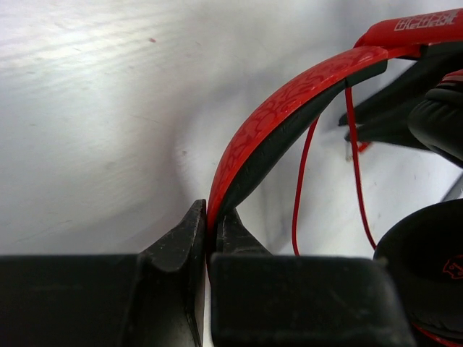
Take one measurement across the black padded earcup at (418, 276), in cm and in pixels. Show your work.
True size ≈ 6.4 cm
Endpoints: (418, 211), (418, 328)
Size in pixels = 328 - 211 = 117 px
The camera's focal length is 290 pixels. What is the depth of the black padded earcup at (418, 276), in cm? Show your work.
Depth = focal length * true size / size in pixels = 290 * 6.4 / 117 = 15.9 cm
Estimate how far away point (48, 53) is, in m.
0.113
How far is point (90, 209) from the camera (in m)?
0.135
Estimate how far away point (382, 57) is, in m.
0.098
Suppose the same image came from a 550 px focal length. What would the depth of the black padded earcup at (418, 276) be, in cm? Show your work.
Depth = focal length * true size / size in pixels = 550 * 6.4 / 117 = 30.1 cm
